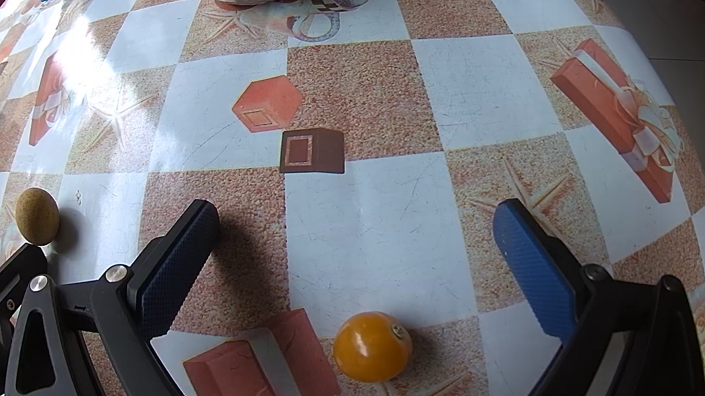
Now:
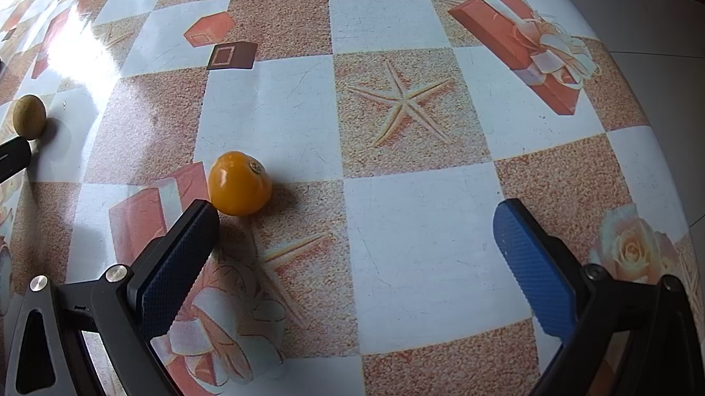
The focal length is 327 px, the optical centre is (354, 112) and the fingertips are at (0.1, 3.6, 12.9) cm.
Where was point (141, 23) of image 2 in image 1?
[166, 82]
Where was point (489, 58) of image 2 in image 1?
[599, 141]
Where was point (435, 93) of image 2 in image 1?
[557, 196]
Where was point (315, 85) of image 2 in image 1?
[432, 198]
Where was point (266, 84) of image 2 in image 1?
[369, 197]
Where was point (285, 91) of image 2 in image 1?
[397, 209]
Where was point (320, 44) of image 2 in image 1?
[425, 135]
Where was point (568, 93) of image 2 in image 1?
[665, 177]
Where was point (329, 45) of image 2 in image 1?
[436, 136]
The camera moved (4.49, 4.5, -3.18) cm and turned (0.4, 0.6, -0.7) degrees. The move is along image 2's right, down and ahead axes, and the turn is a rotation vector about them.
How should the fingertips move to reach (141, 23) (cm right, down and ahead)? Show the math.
In image 1: (166, 82)
Lens distortion: too large to triangulate
Depth by eye ≈ 18.2 cm
Right of the camera ≈ -14.5 cm
Down from the camera ≈ -6.1 cm
Offset = (right, down, depth) - fingertips = (-14.5, -6.1, 18.2) - (0.1, 3.6, 12.9) = (-14.6, -9.7, 5.3) cm
Between the fingers? no
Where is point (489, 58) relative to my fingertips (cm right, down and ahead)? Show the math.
In image 1: (599, 141)
Lens distortion: too large to triangulate
Depth by eye ≈ 15.4 cm
Right of the camera ≈ 6.8 cm
Down from the camera ≈ -2.7 cm
Offset = (right, down, depth) - fingertips = (6.8, -2.7, 15.4) - (0.1, 3.6, 12.9) = (6.7, -6.3, 2.5) cm
Between the fingers? no
